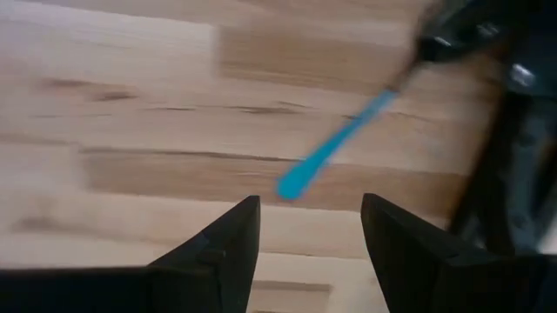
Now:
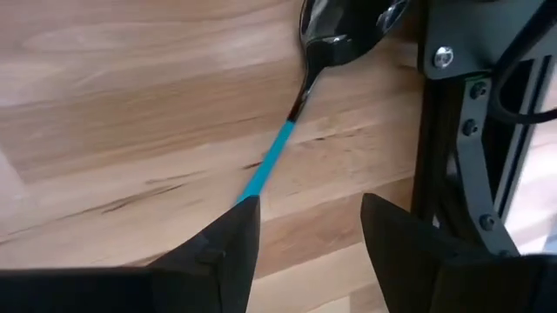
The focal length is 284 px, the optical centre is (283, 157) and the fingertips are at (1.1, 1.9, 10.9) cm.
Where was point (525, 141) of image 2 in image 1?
out of view
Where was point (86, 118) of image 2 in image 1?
[266, 47]
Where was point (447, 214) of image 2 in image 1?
[485, 209]
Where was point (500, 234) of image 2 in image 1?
[528, 235]
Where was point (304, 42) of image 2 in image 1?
[423, 37]
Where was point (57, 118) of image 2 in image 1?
[252, 42]
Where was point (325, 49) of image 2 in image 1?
[433, 47]
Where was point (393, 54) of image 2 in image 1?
[485, 68]
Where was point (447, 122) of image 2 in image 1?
[509, 135]
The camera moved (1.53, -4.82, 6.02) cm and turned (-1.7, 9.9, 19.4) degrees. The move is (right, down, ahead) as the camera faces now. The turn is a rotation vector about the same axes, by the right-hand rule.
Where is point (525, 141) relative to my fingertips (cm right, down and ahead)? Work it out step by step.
In image 1: out of view, so can't triangulate
Estimated depth ~ 17.3 cm
Right of the camera ~ 14.9 cm
Down from the camera ~ -1.0 cm
Offset = (right, down, depth) - fingertips = (14.9, -1.0, 17.3) - (1.1, 1.9, 10.9) = (13.8, -2.9, 6.4) cm
Between the fingers? no
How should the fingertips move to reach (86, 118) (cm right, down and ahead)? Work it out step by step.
In image 1: (266, 47)
Lens distortion: small
Corrected for the turn = (266, 47) rotated by (1.7, -9.9, -19.4) degrees = (177, 54)
Shift in x = 177 - 86 = 91 px
Pixels from centre = 177 - 283 = -106 px
Depth = (focal length * move right - pixels from centre * move ahead) / shift = (284 * 1.53 - (-106) * 6.02) / 91 = (434.52 - (-638.12)) / 91 = 1072.64 / 91 = 11.8 cm
Right of the camera = (x - centre x) * depth / focal length = (86 - 283) * 11.8 / 284 = -8.2 cm
Down from the camera = (y - centre y) * depth / focal length = (118 - 157) * 11.8 / 284 = -1.6 cm
Offset = (right, down, depth) - fingertips = (-8.2, -1.6, 11.8) - (1.1, 1.9, 10.9) = (-9.3, -3.5, 0.9) cm
Between the fingers? no
